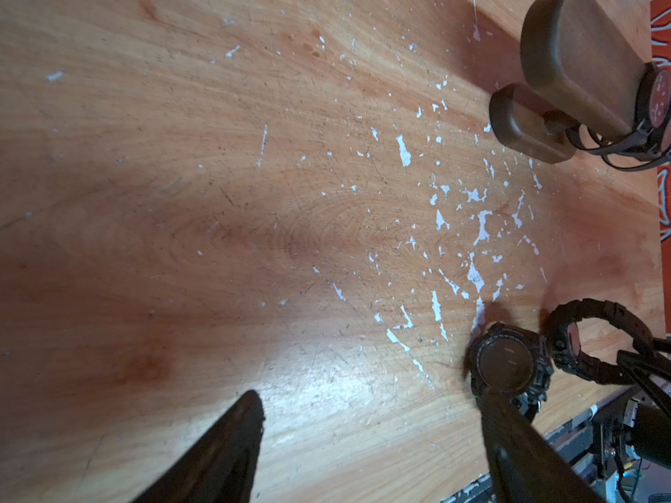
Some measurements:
### What depth does the camera see the chunky black watch at (x=508, y=359) at, in centimeters? No need to be exact.
20

### Estimate the left/right move needed to align the gripper with the chunky black watch at (x=508, y=359). (Unit: centimeters) No need to be exact. Count right as positive.
+10

